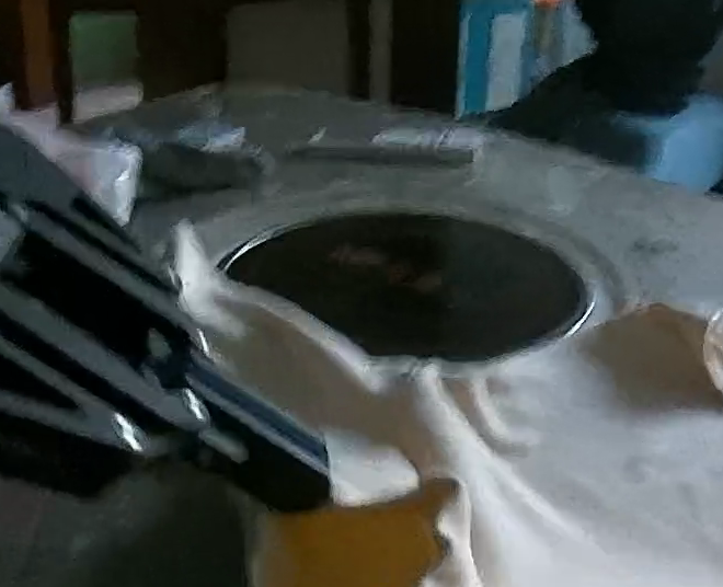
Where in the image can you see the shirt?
(681, 525)

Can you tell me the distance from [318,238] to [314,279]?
0.235ft

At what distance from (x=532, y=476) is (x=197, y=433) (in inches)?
6.87

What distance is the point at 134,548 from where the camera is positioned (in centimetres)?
29.6

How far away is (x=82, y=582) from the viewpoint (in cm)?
27.9

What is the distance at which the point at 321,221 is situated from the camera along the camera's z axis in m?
0.61

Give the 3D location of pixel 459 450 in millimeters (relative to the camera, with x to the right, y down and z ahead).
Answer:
(40, 64, 325)

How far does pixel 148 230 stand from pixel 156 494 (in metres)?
0.31

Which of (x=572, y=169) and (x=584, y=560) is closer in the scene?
(x=584, y=560)

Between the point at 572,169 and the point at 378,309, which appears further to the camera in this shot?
the point at 572,169

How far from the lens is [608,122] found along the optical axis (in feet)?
4.70

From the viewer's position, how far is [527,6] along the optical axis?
354.4 centimetres

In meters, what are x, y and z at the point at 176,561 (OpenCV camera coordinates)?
(-0.071, 0.099, 0.289)

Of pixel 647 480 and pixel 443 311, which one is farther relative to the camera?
pixel 443 311

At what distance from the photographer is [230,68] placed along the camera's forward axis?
308.3cm

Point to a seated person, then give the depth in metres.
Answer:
[649,10], 1.368 metres

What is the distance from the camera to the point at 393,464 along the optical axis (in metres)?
0.32

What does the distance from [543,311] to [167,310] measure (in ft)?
1.00

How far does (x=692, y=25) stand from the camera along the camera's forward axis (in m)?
1.36
